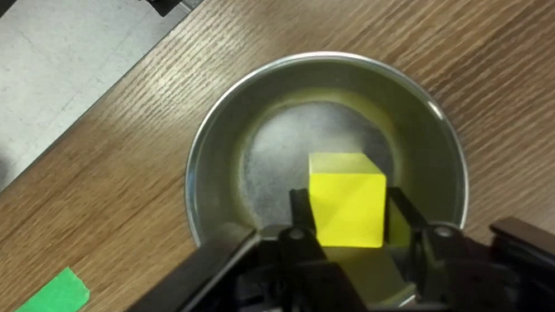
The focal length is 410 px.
Question: distance pixel [160, 76] and pixel [532, 275]
[centimeters] A rough figure will do.
Answer: 19 centimetres.

Question: please estimate depth for pixel [361, 87]
[centimeters] A rough figure will do.
Answer: 19 centimetres.

Question: Between pixel [484, 259] and pixel [492, 92], how much farther out is the latter in centimeters? A rough figure will do.
Answer: 9 centimetres.

Question: From the camera, how far is pixel [160, 76] in centimeters? A rough figure will do.
Answer: 23 centimetres.

Question: How long would a straight line from pixel [40, 9] to pixel [361, 87] be in centimeters? A rough figure will do.
Answer: 99 centimetres.

Question: What's the camera's distance to pixel [532, 275] in centimeters? A rough figure will do.
Answer: 11 centimetres.

